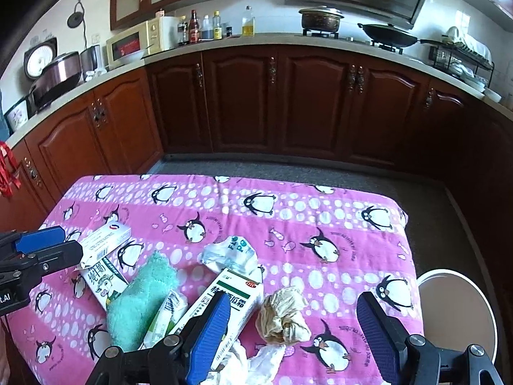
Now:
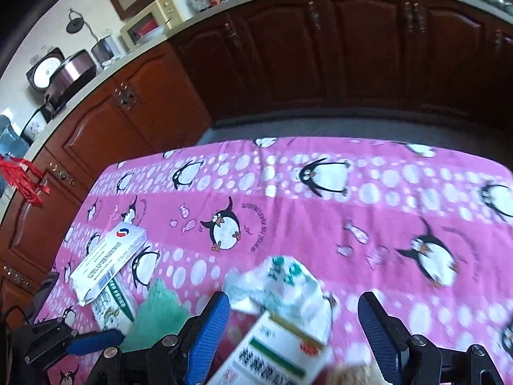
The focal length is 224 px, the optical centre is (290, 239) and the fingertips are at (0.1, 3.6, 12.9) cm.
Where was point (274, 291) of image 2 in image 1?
[231, 256]
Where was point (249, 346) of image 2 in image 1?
[216, 285]
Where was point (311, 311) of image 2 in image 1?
[251, 268]
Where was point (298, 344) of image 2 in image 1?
[245, 282]
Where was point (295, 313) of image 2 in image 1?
[242, 270]
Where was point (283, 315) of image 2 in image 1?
[235, 270]
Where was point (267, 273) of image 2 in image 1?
[228, 245]
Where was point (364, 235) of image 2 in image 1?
[281, 235]
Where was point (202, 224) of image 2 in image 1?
[178, 227]
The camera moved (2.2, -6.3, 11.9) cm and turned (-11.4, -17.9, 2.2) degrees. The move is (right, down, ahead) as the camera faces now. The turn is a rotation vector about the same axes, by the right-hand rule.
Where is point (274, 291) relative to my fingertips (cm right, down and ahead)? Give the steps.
In image 1: (231, 256)
Lens distortion: small
Corrected for the turn = (231, 256) rotated by (11.4, 17.9, -2.2) degrees = (302, 212)
Parallax in y = 212 - 291 = -79 px
Pixels from centre = 212 - 239 = -27 px
Depth = (focal length * move down - pixels from centre * move ahead) / parallax = (224 * (-6.3) - (-27) * 11.9) / (-79) = (-1411.2 - (-321.3)) / (-79) = -1089.9 / (-79) = 13.8 cm
Right of the camera = (x - centre x) * depth / focal length = (274 - 290) * 13.8 / 224 = -1.0 cm
Down from the camera = (y - centre y) * depth / focal length = (291 - 239) * 13.8 / 224 = 3.2 cm
Offset = (right, down, depth) - fingertips = (-1.0, 3.2, 13.8) - (0.1, 3.6, 12.9) = (-1.1, -0.4, 0.9) cm
If I closed now, would that point be between the fingertips? maybe
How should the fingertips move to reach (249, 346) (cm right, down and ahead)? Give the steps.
In image 1: (216, 285)
Lens distortion: large, but it mostly cancels out here
Corrected for the turn = (216, 285) rotated by (11.4, 17.9, -2.2) degrees = (290, 240)
Parallax in y = 240 - 346 = -106 px
Pixels from centre = 240 - 239 = 1 px
Depth = (focal length * move down - pixels from centre * move ahead) / parallax = (224 * (-6.3) - 1 * 11.9) / (-106) = (-1411.2 - 11.9) / (-106) = -1423.1 / (-106) = 13.4 cm
Right of the camera ≈ -2.7 cm
Down from the camera ≈ 7.1 cm
Offset = (right, down, depth) - fingertips = (-2.7, 7.1, 13.4) - (0.1, 3.6, 12.9) = (-2.8, 3.5, 0.5) cm
If I closed now, would that point be between the fingertips? no
